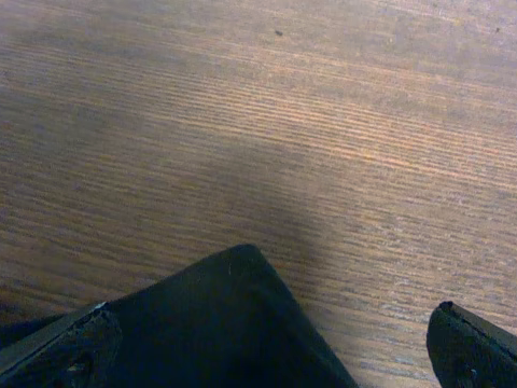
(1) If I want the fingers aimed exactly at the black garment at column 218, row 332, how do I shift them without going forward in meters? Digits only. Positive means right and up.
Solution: -0.020, -0.032
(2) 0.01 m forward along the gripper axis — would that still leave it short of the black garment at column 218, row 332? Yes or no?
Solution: yes
